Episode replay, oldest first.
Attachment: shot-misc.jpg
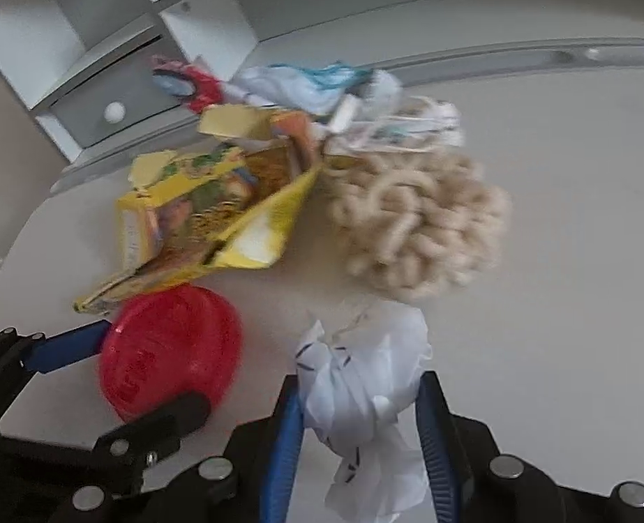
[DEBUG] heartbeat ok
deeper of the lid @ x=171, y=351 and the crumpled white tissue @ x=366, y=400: The lid
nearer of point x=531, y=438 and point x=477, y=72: Point x=531, y=438
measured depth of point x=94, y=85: 0.413m
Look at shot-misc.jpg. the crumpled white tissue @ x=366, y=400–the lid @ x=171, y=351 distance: 0.119m
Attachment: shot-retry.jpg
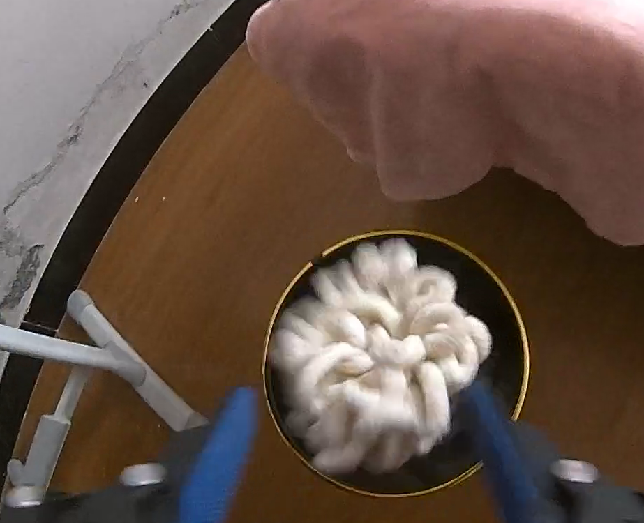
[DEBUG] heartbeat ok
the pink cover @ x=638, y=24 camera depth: 0.174m
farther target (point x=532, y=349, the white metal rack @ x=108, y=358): The white metal rack @ x=108, y=358
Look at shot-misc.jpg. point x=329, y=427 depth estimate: 0.104m
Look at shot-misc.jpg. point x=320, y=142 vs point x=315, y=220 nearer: Point x=320, y=142
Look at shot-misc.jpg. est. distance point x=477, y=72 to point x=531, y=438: 0.246m
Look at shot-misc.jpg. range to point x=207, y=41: 0.390m
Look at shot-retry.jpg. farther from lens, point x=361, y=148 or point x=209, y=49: Point x=209, y=49
